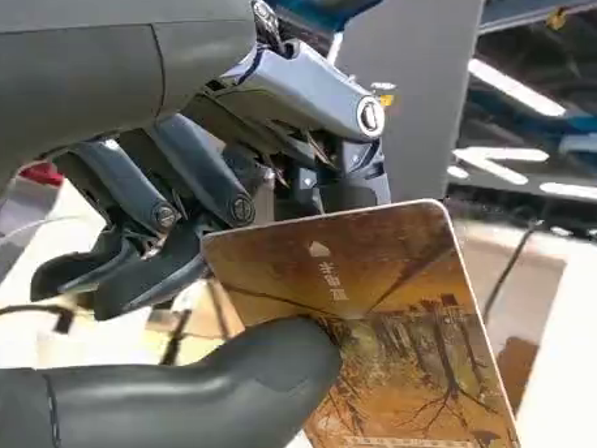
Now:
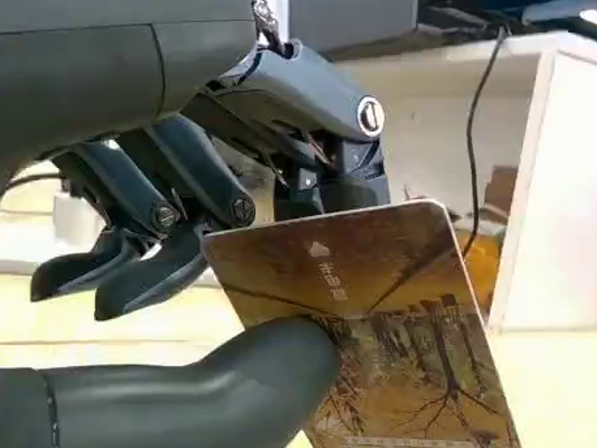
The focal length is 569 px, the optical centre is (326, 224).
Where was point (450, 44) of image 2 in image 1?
[478, 220]
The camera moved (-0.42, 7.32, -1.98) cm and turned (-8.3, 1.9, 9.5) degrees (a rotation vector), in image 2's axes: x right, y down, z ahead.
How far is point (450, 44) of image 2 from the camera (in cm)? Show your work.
Same point in image 1: (478, 220)
Lens distortion: small
With the camera's turn undone = (478, 220) rotated by (8.3, -1.9, -9.5) degrees = (450, 114)
Parallax in y = 114 − 44 = 70 px
Pixels from centre = 114 − 224 = -110 px
Depth = (focal length × move down − pixels from centre × move ahead) / parallax = (569 × 7.32 − (-110) × (-1.98)) / 70 = (4165.08 − 217.8) / 70 = 3947.28 / 70 = 56.4 cm
